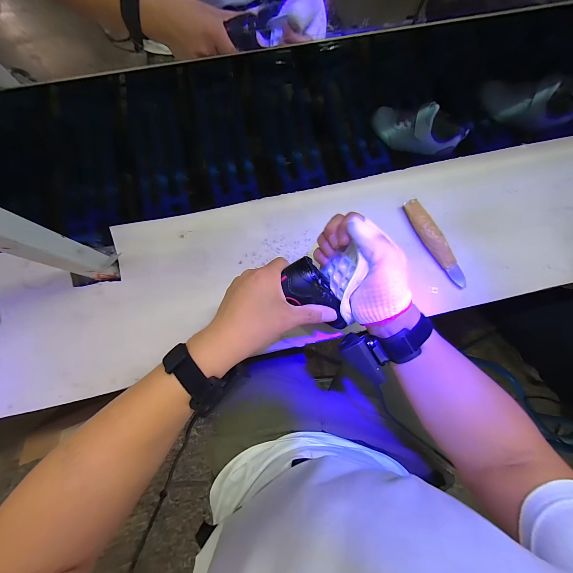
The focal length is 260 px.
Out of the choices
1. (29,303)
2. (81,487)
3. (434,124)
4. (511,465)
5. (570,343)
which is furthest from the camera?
(570,343)

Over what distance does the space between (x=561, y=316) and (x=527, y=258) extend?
0.305 meters

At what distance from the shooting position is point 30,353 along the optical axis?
393 mm

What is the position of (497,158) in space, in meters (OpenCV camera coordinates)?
(0.392, -0.237, 0.474)

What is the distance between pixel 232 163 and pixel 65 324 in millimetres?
414

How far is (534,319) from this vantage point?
664mm

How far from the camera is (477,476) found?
27.9 centimetres

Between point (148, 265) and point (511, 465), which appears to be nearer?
point (511, 465)

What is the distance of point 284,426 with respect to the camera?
45.3 centimetres

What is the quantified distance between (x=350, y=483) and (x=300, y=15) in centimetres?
56.4

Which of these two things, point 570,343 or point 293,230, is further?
point 570,343

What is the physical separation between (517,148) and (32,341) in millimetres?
893

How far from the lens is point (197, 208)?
1.673 ft

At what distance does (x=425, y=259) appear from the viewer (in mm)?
426

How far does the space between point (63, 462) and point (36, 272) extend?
1.054ft

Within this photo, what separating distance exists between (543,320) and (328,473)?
0.701 m

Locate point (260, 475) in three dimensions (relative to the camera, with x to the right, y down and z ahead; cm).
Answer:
(-4.1, 30.2, 40.9)

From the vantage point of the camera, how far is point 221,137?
547mm

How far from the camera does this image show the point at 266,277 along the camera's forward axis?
0.933 ft

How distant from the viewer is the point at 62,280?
0.402m

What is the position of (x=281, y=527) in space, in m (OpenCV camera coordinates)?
(-0.005, 0.216, 0.229)

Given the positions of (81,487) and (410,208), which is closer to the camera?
(81,487)

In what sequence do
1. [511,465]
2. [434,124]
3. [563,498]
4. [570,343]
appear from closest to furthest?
1. [563,498]
2. [511,465]
3. [434,124]
4. [570,343]
